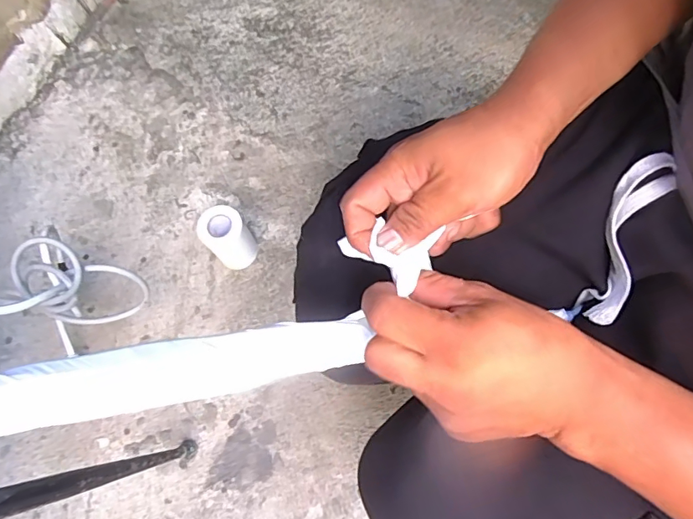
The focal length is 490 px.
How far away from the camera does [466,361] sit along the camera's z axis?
0.253 metres

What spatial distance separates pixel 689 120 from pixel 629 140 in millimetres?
38

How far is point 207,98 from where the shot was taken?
868mm

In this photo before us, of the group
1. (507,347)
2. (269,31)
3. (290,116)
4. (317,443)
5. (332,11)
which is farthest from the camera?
(332,11)

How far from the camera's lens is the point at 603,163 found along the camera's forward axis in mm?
360

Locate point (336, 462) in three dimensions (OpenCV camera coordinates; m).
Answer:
(-0.014, 0.273, 0.656)

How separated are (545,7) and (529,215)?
3.655 ft

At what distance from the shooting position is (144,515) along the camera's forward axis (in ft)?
2.121

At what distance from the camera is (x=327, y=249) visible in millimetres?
421

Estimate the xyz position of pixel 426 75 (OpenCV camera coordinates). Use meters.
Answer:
(0.152, -0.349, 0.928)

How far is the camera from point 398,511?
0.369 meters

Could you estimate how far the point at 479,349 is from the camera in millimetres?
255

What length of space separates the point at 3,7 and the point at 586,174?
2.934 ft

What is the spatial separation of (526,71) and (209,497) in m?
0.626

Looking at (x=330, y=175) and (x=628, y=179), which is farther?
(x=330, y=175)

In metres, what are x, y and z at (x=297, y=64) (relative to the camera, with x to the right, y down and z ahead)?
(-0.092, -0.367, 0.916)

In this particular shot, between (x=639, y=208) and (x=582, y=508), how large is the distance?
8.19 inches

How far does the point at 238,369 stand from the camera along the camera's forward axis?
299 millimetres

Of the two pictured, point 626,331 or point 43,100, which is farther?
point 43,100

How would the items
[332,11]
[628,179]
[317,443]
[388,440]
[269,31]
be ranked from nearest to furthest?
[628,179] < [388,440] < [317,443] < [269,31] < [332,11]

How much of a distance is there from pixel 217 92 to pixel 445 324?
0.756 metres

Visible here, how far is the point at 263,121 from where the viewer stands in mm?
843

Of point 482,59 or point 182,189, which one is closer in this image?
point 182,189
